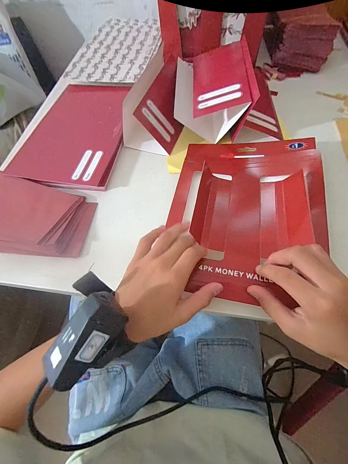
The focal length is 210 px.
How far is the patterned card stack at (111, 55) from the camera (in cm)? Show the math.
Edges: (62, 78), (158, 22)
Physical size ~ 26.3 cm
Size in pixels = sqrt((158 - 62)**2 + (78 - 22)**2) = 111 px
Distance = focal length * physical size / size in pixels = 210 * 26.3 / 111 = 49.8 cm
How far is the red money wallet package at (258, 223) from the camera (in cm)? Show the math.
Edges: (247, 143), (247, 305)
Physical size ~ 21.8 cm
Size in pixels = 305 - 143 = 162 px
Distance = focal length * physical size / size in pixels = 210 * 21.8 / 162 = 28.3 cm
